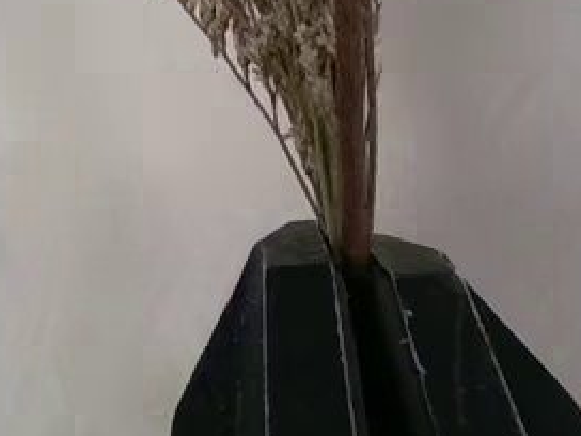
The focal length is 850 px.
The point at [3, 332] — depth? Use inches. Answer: About 6.2 inches.
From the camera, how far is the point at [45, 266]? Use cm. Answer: It's roughly 16.4 centimetres from the lens.
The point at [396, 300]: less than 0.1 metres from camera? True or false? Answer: true
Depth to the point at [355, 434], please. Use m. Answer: It's about 0.063 metres away.
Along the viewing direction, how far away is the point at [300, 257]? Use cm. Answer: About 8.2 centimetres from the camera.
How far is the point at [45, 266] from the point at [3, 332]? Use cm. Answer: roughly 1.5 centimetres
